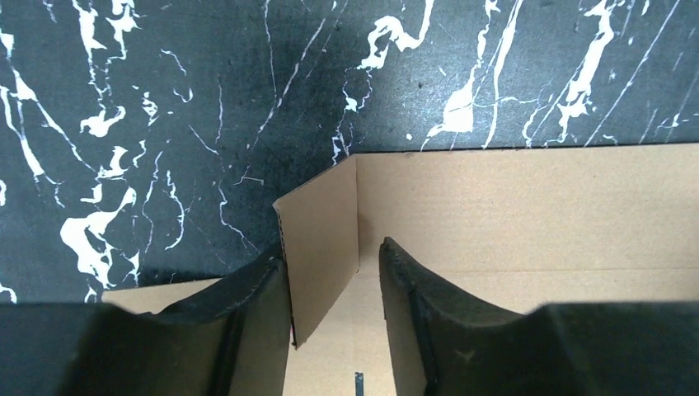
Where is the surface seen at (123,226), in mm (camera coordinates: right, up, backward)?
(-107, -12, -172)

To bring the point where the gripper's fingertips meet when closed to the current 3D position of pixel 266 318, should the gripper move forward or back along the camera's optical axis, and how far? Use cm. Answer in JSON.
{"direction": "back", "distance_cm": 4.8}

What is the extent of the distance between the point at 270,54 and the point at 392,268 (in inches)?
3.88

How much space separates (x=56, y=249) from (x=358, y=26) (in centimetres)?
18.1

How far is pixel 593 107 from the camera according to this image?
5.75 inches

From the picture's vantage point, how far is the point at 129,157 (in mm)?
162

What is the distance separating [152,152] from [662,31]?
21.6 centimetres

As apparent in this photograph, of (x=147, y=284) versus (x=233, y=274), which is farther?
(x=147, y=284)

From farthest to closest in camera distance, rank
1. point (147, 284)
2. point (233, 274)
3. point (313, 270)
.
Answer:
point (147, 284), point (313, 270), point (233, 274)

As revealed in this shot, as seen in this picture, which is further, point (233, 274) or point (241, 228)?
point (241, 228)

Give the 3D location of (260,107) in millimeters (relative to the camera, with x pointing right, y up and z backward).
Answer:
(-36, 40, -153)

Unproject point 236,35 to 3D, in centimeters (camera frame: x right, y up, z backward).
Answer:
(-4.4, 6.7, -14.4)

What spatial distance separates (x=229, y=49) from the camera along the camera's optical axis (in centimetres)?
14.6

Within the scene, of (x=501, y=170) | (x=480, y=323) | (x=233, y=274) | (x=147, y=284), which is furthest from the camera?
(x=147, y=284)

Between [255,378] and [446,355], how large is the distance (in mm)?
51

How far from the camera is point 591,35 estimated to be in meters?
0.138

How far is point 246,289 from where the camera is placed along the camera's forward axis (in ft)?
0.294

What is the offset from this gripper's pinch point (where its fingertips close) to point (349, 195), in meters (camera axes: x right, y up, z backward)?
(0.005, 0.020, -0.005)

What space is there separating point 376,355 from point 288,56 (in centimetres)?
15.2

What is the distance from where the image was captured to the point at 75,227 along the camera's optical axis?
173 millimetres

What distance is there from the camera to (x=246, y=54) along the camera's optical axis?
5.76 inches

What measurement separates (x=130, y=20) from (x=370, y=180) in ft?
0.393

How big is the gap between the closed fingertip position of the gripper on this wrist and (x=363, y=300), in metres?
0.044

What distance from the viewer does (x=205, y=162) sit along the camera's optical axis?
6.33 inches

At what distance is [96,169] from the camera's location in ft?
0.538

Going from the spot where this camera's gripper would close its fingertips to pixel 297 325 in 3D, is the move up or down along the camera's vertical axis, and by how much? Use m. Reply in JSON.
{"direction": "down", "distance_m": 0.027}

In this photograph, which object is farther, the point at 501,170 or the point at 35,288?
the point at 35,288
